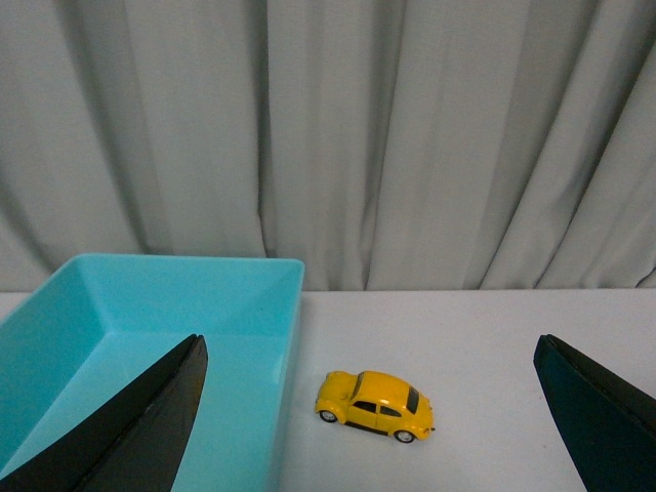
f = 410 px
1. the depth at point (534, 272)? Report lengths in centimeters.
Approximately 53.9cm
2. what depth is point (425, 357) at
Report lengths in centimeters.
Approximately 44.7cm
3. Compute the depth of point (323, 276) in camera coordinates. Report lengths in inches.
Approximately 20.9in
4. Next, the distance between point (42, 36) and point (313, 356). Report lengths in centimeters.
Approximately 39.6cm
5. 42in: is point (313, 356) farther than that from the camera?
No
